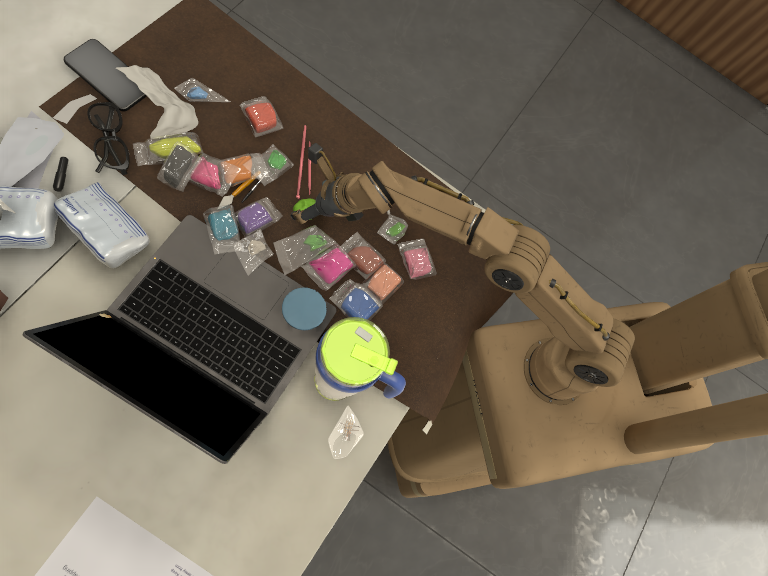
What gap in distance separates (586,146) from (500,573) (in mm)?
1492

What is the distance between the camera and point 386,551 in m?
1.66

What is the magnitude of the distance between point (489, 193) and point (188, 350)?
4.554 ft

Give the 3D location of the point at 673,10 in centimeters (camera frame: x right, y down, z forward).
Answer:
(115.5, -110.7, 247.2)

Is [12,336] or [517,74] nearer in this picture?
[12,336]

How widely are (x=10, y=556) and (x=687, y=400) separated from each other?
1.12 m

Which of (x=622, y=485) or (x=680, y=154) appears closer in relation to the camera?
(x=622, y=485)

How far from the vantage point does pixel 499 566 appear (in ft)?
5.62

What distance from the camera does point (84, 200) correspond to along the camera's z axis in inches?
39.51

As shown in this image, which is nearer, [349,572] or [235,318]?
[235,318]

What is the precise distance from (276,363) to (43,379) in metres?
0.35

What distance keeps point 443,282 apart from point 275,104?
18.39 inches

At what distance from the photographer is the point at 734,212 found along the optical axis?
232.9 centimetres

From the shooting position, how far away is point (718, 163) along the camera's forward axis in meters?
2.40

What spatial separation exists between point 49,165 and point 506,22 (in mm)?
1902

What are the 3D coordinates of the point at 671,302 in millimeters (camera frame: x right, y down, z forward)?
(989, 50, 2131)

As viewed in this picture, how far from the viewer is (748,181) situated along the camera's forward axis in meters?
2.40

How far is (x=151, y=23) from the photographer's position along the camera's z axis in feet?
3.88

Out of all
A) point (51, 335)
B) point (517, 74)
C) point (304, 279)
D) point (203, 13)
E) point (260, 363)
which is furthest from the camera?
point (517, 74)

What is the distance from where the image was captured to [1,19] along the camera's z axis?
1121mm

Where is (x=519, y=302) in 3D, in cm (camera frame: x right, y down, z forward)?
(43.8, 4.7, 200.5)

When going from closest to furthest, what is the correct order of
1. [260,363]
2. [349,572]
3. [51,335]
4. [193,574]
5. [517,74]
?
[51,335] < [193,574] < [260,363] < [349,572] < [517,74]

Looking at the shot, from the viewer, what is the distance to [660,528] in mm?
1849
